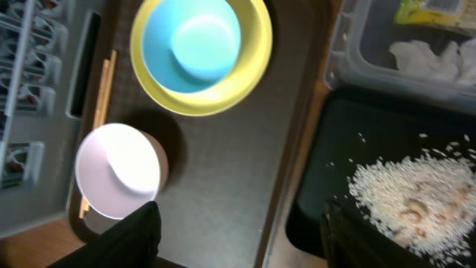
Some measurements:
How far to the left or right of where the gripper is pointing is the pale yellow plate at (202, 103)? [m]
left: 0.045

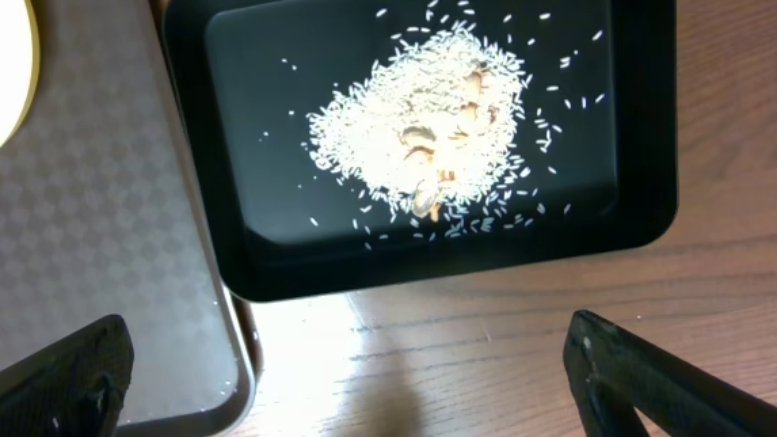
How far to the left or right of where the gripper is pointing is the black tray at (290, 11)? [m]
left: 0.031

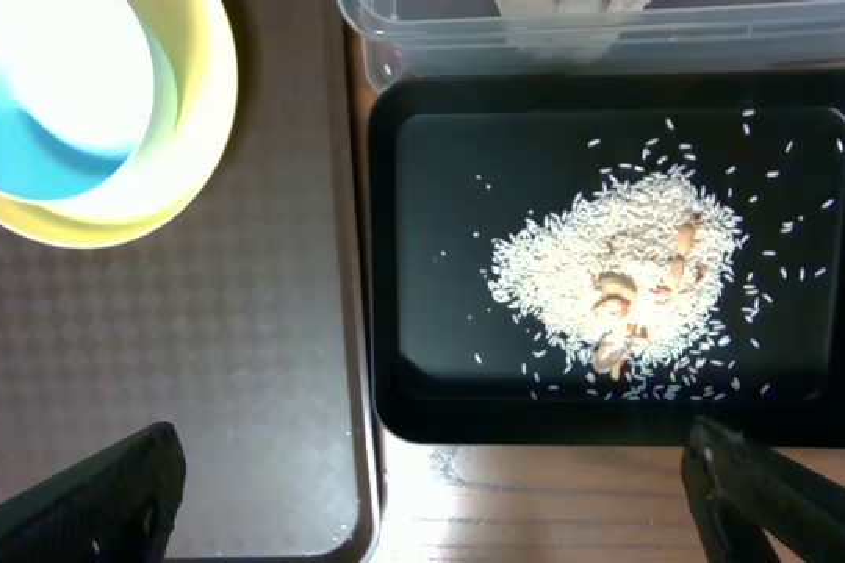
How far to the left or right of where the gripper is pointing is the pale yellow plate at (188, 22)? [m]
left: 0.131

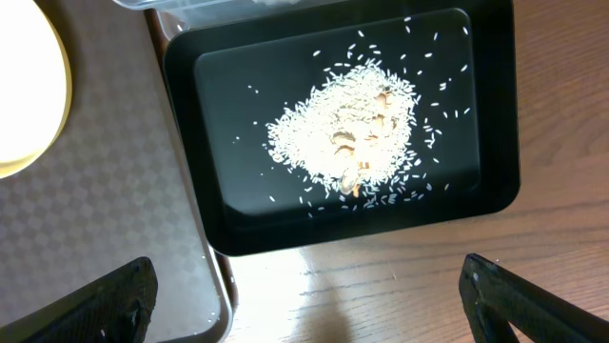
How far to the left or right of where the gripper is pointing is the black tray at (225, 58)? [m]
left: 0.070

